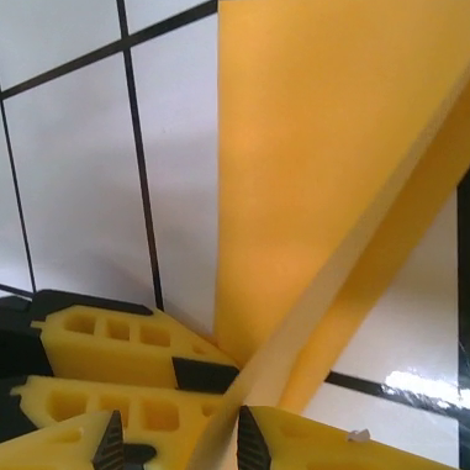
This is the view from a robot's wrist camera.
1. How should I move, left or right, to get my gripper in line with the paper at pixel [329, 136]?
right
2. From the fingertips, how far forward (along the gripper axis) is the paper at pixel [329, 136] in centimetres? No need to be exact.
5cm
